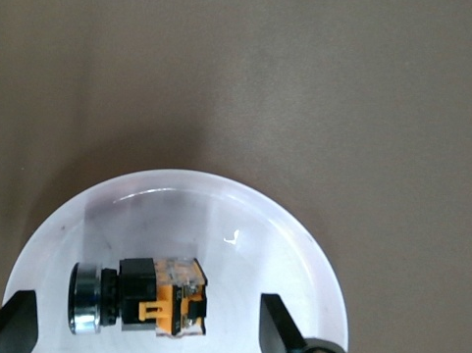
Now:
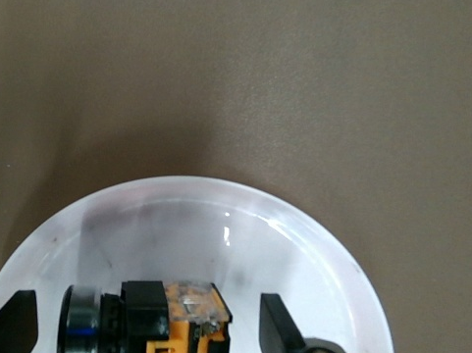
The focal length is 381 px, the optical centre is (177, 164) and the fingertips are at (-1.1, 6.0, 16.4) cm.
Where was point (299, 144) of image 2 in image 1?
[271, 139]
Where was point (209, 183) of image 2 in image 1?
[190, 175]
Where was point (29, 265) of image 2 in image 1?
[43, 249]
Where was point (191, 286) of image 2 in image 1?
[177, 261]
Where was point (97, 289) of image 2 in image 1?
[98, 265]
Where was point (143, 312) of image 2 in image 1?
[136, 280]
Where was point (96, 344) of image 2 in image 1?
[99, 307]
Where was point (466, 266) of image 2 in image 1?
[407, 236]
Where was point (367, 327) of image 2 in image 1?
[324, 290]
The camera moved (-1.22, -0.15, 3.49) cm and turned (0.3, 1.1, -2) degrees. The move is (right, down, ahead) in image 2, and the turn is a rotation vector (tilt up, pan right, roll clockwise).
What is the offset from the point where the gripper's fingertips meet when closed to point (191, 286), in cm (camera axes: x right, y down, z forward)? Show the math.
In image 1: (177, 261)
Lens distortion: small
Corrected for the turn = (177, 261) rotated by (-0.3, -1.1, 2) degrees = (166, 263)
Disparity in x = 166 - 191 = -25 px
Pixels from centre = 166 - 177 = -11 px
Depth = (focal length * move right - pixels from centre * move ahead) / disparity = (381 * (-1.22) - (-11) * 3.49) / (-25) = (-464.82 - (-38.39)) / (-25) = -426.43 / (-25) = 17.1 cm
Right of the camera = (x - centre x) * depth / focal length = (191 - 177) * 17.1 / 381 = 0.6 cm
Down from the camera = (y - centre y) * depth / focal length = (286 - 164) * 17.1 / 381 = 5.5 cm
Offset = (right, down, depth) - fingertips = (0.6, 5.5, 17.1) - (-1.1, 6.0, 16.4) = (1.7, -0.5, 0.7) cm
Would closing now pinch that exact spot? maybe
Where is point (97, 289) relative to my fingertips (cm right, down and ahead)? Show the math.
In image 1: (98, 265)
Lens distortion: small
Corrected for the turn = (98, 265) rotated by (-0.3, -1.1, 2) degrees = (87, 265)
Disparity in y = 265 - 289 = -24 px
Pixels from centre = 265 - 164 = 101 px
Depth = (focal length * move down - pixels from centre * move ahead) / disparity = (381 * (-0.15) - 101 * 3.49) / (-24) = (-57.15 - 352.49) / (-24) = -409.64 / (-24) = 17.1 cm
Right of the camera = (x - centre x) * depth / focal length = (97 - 177) * 17.1 / 381 = -3.6 cm
Down from the camera = (y - centre y) * depth / focal length = (289 - 164) * 17.1 / 381 = 5.6 cm
Offset = (right, down, depth) - fingertips = (-3.6, 5.6, 17.1) - (-1.1, 6.0, 16.4) = (-2.5, -0.4, 0.7) cm
Would closing now pinch that exact spot? maybe
